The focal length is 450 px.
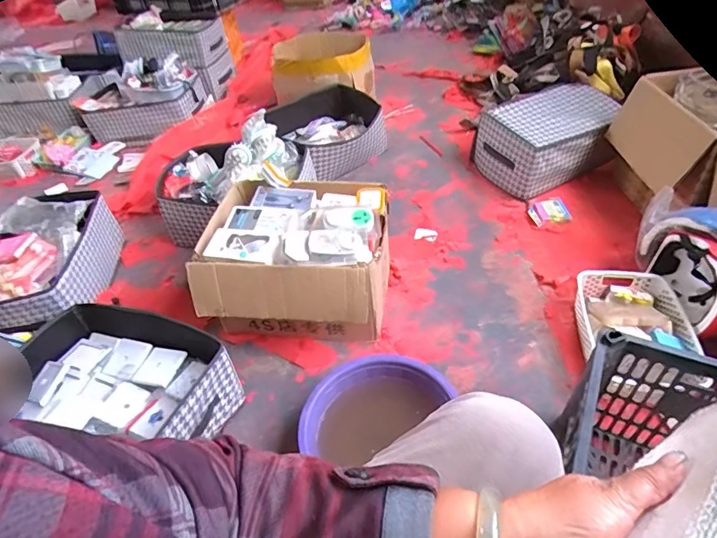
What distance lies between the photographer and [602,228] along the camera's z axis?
1.29 m

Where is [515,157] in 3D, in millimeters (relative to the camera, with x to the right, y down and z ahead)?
(483, -343, 1383)

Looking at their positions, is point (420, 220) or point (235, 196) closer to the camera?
point (235, 196)

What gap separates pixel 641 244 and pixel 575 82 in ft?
2.42

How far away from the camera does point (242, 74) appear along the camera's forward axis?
2.40 meters

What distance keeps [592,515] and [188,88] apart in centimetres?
213.7

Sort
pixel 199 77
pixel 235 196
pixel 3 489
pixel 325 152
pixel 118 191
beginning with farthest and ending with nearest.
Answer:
pixel 199 77 > pixel 118 191 > pixel 325 152 > pixel 235 196 > pixel 3 489

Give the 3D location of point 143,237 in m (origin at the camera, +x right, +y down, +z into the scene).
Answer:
(-0.707, -0.102, 1.475)

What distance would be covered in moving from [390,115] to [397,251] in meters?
0.84

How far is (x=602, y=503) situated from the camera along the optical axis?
10.36 inches

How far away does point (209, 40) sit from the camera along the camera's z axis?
2.09m

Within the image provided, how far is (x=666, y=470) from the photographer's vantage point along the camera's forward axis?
0.28m

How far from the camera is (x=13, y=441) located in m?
0.16

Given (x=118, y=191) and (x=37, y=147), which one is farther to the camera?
(x=37, y=147)

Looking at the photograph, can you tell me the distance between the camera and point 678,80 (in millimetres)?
1202

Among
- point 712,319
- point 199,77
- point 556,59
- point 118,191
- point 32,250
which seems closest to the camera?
point 712,319

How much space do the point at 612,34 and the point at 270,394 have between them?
1.64 meters

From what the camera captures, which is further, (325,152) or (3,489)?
(325,152)

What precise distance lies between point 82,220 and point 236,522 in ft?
4.34

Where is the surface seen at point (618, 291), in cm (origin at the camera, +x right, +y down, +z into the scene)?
(60.5, 5.2, 104.5)

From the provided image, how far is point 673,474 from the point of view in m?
0.28

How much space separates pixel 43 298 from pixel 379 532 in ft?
3.71

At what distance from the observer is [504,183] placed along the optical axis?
1.46m
